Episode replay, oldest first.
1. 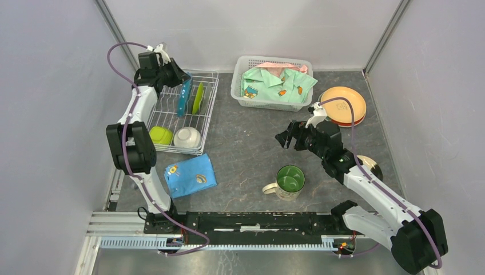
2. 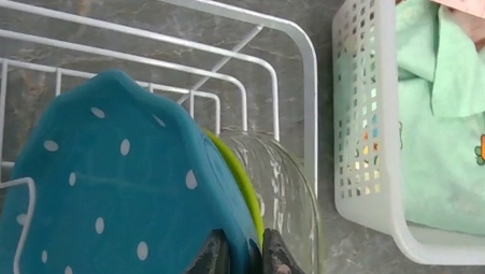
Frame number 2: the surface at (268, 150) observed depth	15.2 in
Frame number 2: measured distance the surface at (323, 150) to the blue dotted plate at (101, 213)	10.4 in
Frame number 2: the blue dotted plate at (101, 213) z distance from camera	7.4 in
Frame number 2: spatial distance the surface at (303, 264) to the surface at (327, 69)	7.1 in
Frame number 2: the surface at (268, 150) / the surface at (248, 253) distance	10.3 in
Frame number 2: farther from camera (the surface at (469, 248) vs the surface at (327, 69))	the surface at (327, 69)
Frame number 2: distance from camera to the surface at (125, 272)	6.8 in
